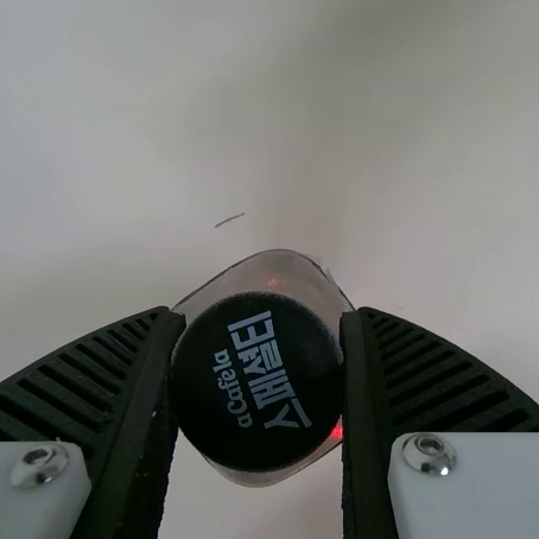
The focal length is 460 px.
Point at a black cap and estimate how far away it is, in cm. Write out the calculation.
Pixel: (254, 376)
Endpoints: (255, 292), (255, 470)
Apparent size = 470 - 292 = 178 px
Actual size ≈ 4.1 cm
Depth = focal length · actual size / apparent size = 460 · 4.1 / 178 = 10.6 cm
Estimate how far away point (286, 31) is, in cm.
36.9
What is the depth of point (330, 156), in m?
0.35
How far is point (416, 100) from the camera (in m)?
0.36
